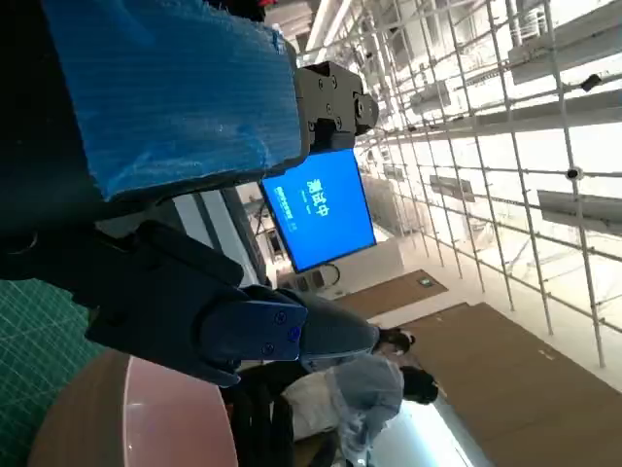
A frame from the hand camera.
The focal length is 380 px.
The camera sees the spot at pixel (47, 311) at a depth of 12.0 inches.
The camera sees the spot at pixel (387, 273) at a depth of 145.8 inches.
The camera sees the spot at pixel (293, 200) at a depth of 48.0 inches.
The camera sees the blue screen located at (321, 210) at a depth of 49.5 inches.
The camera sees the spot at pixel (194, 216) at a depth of 41.6 inches.
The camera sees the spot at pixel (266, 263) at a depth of 55.1 inches.
